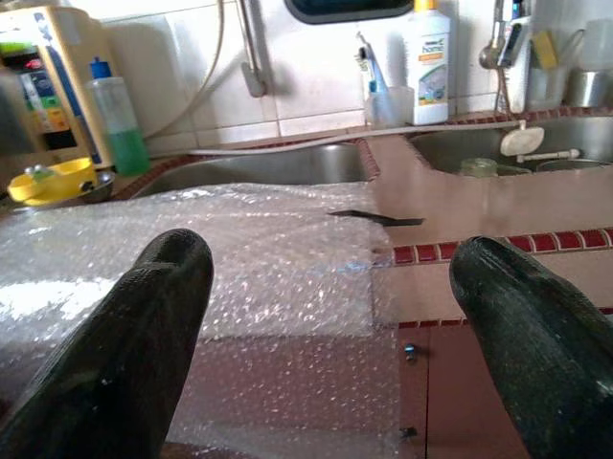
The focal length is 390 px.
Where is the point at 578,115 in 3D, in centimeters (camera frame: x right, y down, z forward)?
(47.6, -20.0, 68.6)

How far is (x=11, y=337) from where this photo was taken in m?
0.35

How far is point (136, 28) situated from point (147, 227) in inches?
21.08

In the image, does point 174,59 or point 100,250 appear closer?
point 100,250

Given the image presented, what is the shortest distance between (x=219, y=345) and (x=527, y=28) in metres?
0.70

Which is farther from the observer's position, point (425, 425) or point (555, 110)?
point (555, 110)

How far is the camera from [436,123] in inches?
28.20

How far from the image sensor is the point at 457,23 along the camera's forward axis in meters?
0.71

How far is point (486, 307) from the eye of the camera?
0.09 m

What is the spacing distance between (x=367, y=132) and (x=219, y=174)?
293 millimetres

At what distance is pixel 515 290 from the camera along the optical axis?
0.255 feet

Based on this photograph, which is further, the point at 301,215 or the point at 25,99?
the point at 25,99

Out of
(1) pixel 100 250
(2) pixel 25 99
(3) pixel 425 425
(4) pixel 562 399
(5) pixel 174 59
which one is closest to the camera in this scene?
(4) pixel 562 399

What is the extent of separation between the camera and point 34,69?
0.62 m

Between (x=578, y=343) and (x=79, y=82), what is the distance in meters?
0.74

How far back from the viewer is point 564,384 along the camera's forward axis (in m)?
0.06

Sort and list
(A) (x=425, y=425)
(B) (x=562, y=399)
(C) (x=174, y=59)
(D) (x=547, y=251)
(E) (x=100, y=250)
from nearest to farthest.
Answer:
(B) (x=562, y=399) → (D) (x=547, y=251) → (E) (x=100, y=250) → (A) (x=425, y=425) → (C) (x=174, y=59)

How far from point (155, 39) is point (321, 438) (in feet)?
2.42

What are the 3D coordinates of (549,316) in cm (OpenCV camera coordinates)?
(4.3, 1.6, 6.9)

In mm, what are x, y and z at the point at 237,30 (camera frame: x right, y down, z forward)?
(-139, -370, 722)

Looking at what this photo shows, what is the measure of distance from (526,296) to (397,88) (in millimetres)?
679

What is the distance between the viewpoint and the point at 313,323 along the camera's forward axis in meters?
0.31

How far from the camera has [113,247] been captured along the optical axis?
0.36 m
